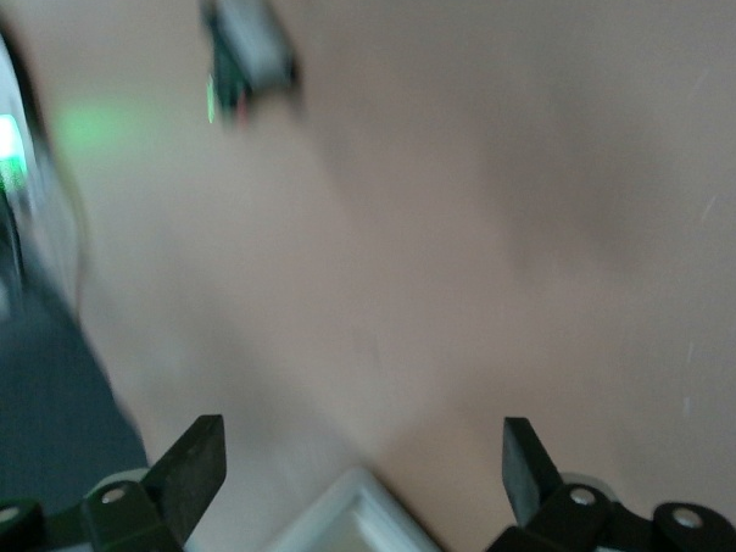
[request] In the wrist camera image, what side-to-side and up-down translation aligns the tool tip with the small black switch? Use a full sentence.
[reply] For the TCP to aim directly at the small black switch, the required in-plane correction is 6.1 cm left and 16.3 cm up.
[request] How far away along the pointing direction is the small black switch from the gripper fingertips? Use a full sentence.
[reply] For the fingertips to be even with the small black switch, the arm must advance 8.3 cm.
